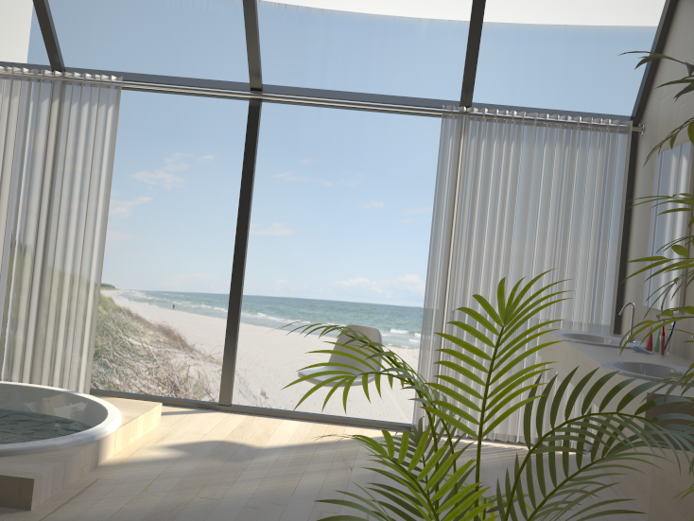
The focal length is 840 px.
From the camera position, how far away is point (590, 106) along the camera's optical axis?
14907mm

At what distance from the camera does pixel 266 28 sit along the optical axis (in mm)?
15555

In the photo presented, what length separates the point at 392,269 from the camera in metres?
15.7

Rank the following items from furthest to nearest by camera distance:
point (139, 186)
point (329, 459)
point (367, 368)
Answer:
1. point (139, 186)
2. point (367, 368)
3. point (329, 459)

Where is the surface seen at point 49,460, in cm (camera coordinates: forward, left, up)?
(363, 126, -85)

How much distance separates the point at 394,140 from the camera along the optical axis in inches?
616

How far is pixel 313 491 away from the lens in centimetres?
396

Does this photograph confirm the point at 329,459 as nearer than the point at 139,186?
Yes

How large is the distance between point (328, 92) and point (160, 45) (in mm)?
10499

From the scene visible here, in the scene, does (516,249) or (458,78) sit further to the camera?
(458,78)

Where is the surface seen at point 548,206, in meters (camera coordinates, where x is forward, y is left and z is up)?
(5.20, -1.26, 0.34)

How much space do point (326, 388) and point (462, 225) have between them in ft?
35.8

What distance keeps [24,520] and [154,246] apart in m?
12.2

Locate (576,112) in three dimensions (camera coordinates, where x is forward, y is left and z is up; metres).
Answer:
(5.33, -1.48, 0.95)

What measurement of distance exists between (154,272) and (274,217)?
2402mm

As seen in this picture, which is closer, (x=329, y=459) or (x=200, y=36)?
(x=329, y=459)

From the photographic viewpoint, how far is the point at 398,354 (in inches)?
618

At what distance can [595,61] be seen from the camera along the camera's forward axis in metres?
14.9

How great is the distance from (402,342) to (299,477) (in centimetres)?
1160

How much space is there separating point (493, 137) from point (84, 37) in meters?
11.2

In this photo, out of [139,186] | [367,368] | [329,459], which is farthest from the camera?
[139,186]

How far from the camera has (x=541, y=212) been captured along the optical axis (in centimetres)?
526

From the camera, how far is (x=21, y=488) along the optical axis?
11.1 feet
